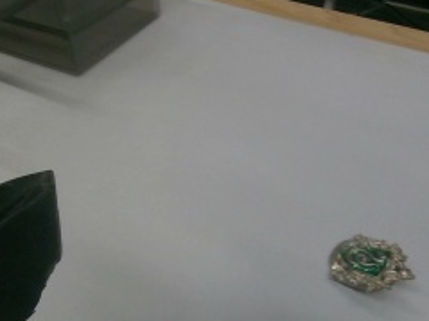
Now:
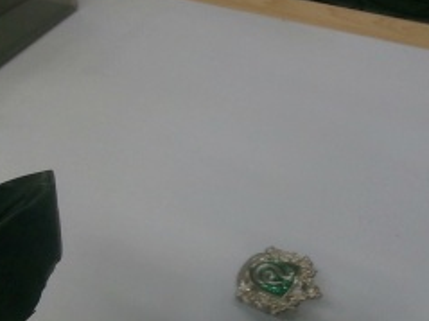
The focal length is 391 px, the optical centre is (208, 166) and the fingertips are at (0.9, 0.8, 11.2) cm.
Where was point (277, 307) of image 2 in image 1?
[372, 285]
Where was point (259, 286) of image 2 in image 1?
[353, 266]
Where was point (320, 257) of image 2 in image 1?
[404, 247]
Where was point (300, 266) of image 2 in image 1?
[390, 251]
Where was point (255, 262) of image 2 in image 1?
[346, 247]
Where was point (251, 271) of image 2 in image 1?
[343, 254]
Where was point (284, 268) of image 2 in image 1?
[375, 252]
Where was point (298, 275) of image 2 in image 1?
[390, 259]
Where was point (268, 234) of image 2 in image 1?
[348, 225]
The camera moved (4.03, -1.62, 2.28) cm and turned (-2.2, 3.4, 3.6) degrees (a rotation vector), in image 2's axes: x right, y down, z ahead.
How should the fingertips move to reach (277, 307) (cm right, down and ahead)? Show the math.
Match in image 1: (372, 285)
Lens distortion: small
Corrected for the turn = (372, 285) rotated by (2.2, -3.4, -3.6) degrees = (350, 257)
Disparity in x = 350 - 277 = 73 px
Pixels from centre = 350 - 208 = 142 px
Depth = (focal length * move right - pixels from centre * move ahead) / disparity = (391 * 4.03 - 142 * 2.28) / 73 = (1575.73 - 323.76) / 73 = 1251.97 / 73 = 17.2 cm
Right of the camera = (x - centre x) * depth / focal length = (277 - 208) * 17.2 / 391 = 3.0 cm
Down from the camera = (y - centre y) * depth / focal length = (307 - 166) * 17.2 / 391 = 6.2 cm
From the fingertips = (right, down, depth) - fingertips = (3.0, 6.2, 17.2) - (0.9, 0.8, 11.2) = (2.1, 5.4, 6.0) cm
Between the fingers? no
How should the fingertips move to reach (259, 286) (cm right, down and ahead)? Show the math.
Match in image 1: (353, 266)
Lens distortion: small
Corrected for the turn = (353, 266) rotated by (2.2, -3.4, -3.6) degrees = (331, 240)
Disparity in x = 331 - 259 = 72 px
Pixels from centre = 331 - 208 = 123 px
Depth = (focal length * move right - pixels from centre * move ahead) / disparity = (391 * 4.03 - 123 * 2.28) / 72 = (1575.73 - 280.44) / 72 = 1295.29 / 72 = 18.0 cm
Right of the camera = (x - centre x) * depth / focal length = (259 - 208) * 18.0 / 391 = 2.3 cm
Down from the camera = (y - centre y) * depth / focal length = (286 - 166) * 18.0 / 391 = 5.5 cm
From the fingertips = (right, down, depth) - fingertips = (2.3, 5.5, 18.0) - (0.9, 0.8, 11.2) = (1.4, 4.7, 6.8) cm
Between the fingers? no
